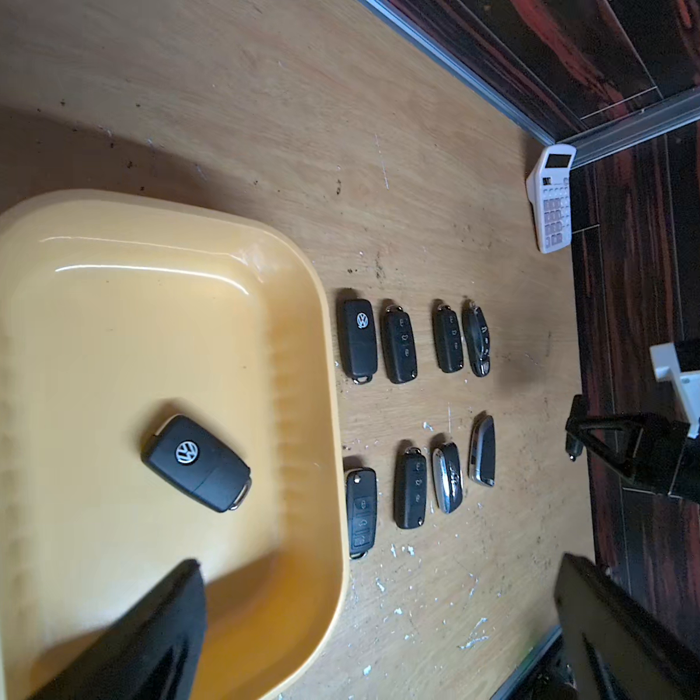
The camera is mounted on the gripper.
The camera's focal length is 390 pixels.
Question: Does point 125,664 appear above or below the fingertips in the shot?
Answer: Below.

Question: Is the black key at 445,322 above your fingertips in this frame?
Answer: Yes.

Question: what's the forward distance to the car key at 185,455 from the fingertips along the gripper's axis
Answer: 120 millimetres.

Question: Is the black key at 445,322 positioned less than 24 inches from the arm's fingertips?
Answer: Yes.

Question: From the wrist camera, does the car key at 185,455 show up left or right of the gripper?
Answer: Left.

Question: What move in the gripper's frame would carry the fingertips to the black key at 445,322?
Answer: 78 millimetres to the right, 78 millimetres down, 338 millimetres forward.

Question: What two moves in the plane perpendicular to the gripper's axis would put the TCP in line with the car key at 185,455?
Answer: 114 millimetres to the left, 68 millimetres down.

